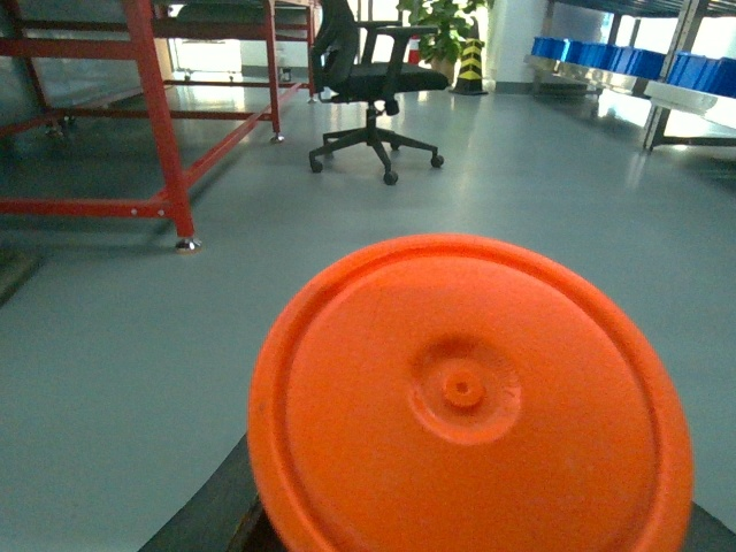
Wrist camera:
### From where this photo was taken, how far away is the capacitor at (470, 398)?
6.4 cm

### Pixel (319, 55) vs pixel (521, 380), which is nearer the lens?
pixel (521, 380)

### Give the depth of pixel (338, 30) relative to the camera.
181.7 cm

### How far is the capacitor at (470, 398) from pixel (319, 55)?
215.2 cm

